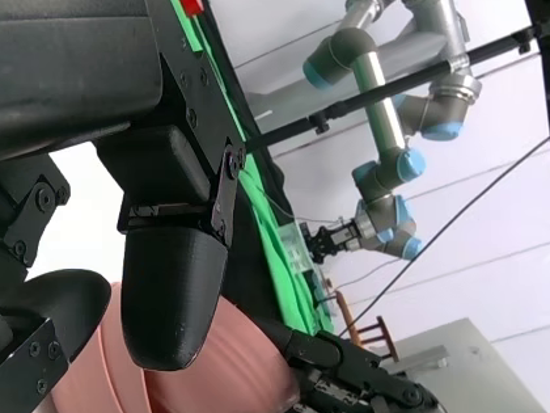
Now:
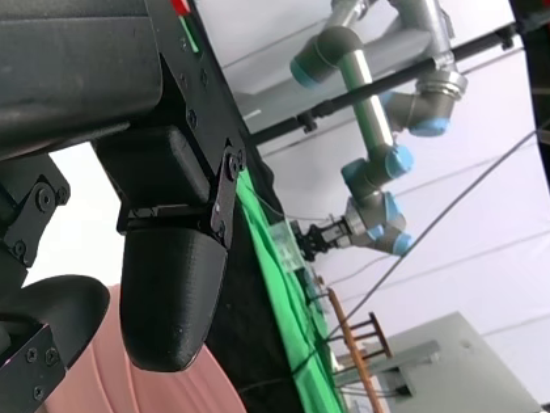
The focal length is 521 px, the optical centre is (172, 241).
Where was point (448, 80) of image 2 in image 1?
[462, 84]
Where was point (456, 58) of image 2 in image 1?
[471, 61]
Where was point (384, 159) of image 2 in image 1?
[395, 162]
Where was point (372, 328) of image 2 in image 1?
[380, 332]
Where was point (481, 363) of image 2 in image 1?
[489, 370]
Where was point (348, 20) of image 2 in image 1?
[363, 22]
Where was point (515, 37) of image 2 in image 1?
[532, 41]
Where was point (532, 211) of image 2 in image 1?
[544, 218]
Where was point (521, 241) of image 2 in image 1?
[533, 248]
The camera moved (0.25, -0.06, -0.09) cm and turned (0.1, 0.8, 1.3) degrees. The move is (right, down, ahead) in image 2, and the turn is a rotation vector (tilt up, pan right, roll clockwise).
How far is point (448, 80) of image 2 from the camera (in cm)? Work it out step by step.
Match in image 1: (462, 84)
Lens distortion: small
Corrected for the turn = (462, 84) rotated by (-0.1, -0.8, -1.3) degrees = (449, 80)
Parallax in x = 449 - 448 = 1 px, too small to triangulate
Estimated depth ≈ 168.4 cm
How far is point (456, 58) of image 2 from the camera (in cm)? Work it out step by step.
Match in image 1: (471, 61)
Lens distortion: small
Corrected for the turn = (471, 61) rotated by (-0.1, -0.8, -1.3) degrees = (457, 57)
Parallax in x = 457 - 456 = 1 px, too small to triangulate
Estimated depth ≈ 89.0 cm
